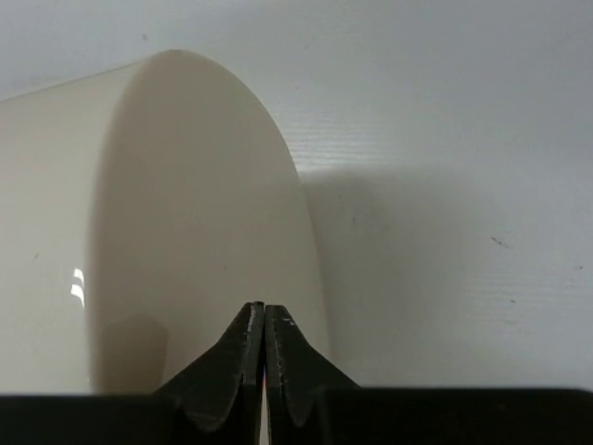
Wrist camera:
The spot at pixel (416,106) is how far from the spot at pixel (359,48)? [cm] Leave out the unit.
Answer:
5.6
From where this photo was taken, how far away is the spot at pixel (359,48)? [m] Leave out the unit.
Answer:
0.346
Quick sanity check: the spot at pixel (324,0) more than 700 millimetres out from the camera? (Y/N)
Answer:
N.
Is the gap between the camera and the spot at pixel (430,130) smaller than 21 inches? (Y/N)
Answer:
Y.
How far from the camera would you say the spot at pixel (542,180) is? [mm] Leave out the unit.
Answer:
310
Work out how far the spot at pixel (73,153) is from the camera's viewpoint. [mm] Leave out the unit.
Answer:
119
